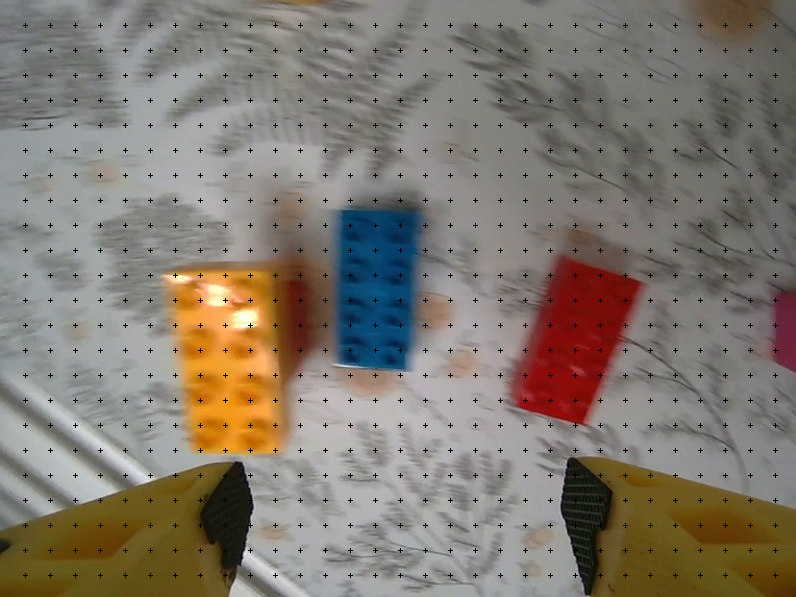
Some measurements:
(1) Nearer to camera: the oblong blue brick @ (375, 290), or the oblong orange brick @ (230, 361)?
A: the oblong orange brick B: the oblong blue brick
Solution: A
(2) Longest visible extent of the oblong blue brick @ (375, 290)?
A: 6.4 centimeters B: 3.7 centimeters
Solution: A
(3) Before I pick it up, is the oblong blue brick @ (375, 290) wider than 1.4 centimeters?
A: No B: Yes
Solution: B
